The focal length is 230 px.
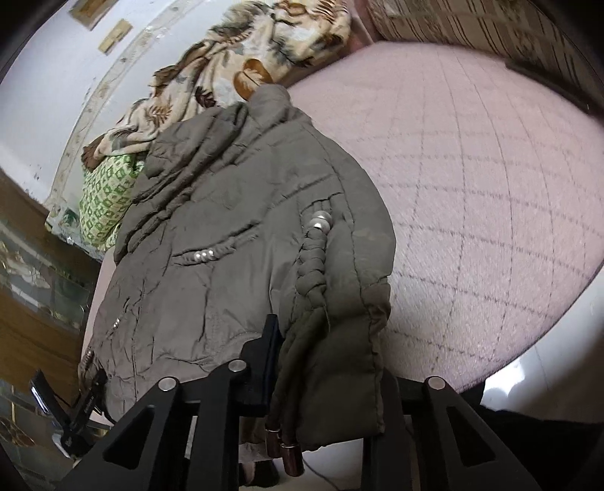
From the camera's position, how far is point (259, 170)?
0.212 meters

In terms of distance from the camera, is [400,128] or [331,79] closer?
[400,128]

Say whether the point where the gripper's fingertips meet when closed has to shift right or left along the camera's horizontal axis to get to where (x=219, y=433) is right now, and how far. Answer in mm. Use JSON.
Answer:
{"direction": "left", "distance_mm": 21}

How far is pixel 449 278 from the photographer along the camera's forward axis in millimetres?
111

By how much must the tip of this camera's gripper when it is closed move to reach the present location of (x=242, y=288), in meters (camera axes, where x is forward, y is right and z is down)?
(0.018, -0.037, -0.018)

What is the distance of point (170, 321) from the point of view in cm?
17.0

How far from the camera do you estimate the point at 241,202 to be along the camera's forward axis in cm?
20.4

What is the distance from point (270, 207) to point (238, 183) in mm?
78

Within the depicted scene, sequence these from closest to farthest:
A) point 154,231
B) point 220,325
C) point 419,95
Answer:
1. point 220,325
2. point 419,95
3. point 154,231

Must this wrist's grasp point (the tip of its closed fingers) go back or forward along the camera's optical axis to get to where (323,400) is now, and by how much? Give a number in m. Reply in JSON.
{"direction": "back", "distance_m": 0.065}

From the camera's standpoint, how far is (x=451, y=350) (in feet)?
0.319

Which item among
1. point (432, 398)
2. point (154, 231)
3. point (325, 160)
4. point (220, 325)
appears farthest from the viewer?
point (154, 231)

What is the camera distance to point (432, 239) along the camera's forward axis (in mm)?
125

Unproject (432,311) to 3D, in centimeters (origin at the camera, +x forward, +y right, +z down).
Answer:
(11.1, 7.4, 2.8)

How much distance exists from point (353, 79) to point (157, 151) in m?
0.403

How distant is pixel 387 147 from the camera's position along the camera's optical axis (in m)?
0.181

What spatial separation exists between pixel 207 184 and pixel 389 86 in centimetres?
29.5

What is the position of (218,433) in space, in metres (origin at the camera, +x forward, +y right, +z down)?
(0.045, -0.021, 0.044)

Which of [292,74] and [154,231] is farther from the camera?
[292,74]

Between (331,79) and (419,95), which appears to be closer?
(419,95)

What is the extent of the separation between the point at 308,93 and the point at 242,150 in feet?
0.750

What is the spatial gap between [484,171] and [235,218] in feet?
0.667

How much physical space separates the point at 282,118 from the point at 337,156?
167 mm

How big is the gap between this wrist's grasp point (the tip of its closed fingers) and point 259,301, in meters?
0.027

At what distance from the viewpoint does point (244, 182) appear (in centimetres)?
22.0

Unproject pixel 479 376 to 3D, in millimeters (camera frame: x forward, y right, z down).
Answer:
(82, 94, 60)

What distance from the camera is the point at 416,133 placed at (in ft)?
0.552
